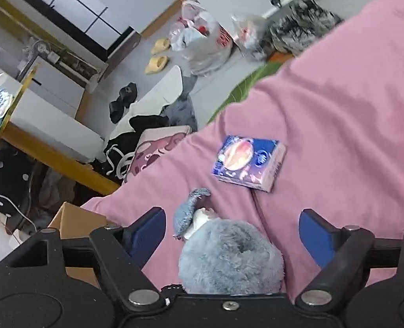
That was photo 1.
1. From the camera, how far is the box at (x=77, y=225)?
37.9 cm
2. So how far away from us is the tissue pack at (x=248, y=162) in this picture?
27.8 cm
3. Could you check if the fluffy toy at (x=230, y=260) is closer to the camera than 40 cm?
yes
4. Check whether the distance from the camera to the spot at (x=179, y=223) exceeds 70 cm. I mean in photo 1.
no
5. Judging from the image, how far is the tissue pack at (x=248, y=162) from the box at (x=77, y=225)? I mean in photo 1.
25.7 cm
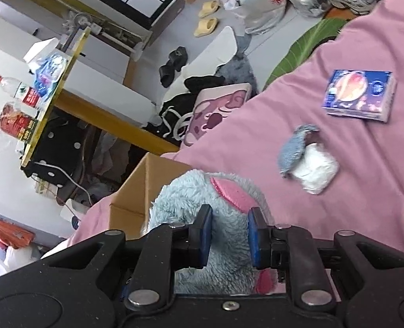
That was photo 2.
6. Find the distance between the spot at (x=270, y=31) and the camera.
118.8 cm
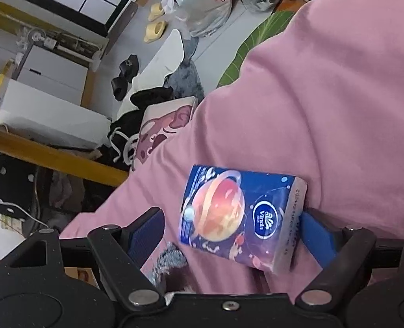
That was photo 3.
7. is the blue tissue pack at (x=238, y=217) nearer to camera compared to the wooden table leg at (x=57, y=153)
yes
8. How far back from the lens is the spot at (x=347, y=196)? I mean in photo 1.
20.7 cm
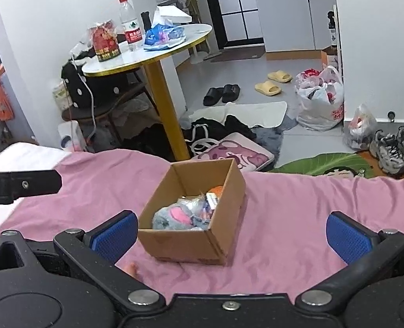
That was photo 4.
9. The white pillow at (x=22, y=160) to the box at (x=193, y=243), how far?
98.0 cm
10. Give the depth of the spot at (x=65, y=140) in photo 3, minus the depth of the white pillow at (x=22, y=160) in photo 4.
40.1 cm
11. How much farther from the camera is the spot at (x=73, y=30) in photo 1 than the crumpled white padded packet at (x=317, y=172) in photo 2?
231.2 cm
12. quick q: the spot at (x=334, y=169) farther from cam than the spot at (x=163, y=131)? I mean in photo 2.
no
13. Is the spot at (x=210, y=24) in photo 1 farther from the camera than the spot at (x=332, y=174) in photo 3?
yes
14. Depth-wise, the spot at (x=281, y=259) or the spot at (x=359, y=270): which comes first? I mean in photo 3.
the spot at (x=359, y=270)
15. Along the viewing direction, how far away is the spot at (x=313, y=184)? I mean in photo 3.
13.7 cm
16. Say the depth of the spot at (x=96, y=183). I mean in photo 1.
114.6 cm
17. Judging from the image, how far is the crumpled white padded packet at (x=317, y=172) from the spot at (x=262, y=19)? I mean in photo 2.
109.8 cm
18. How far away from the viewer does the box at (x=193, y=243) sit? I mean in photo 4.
45.0 cm
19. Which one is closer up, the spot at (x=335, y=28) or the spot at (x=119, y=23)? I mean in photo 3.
the spot at (x=335, y=28)
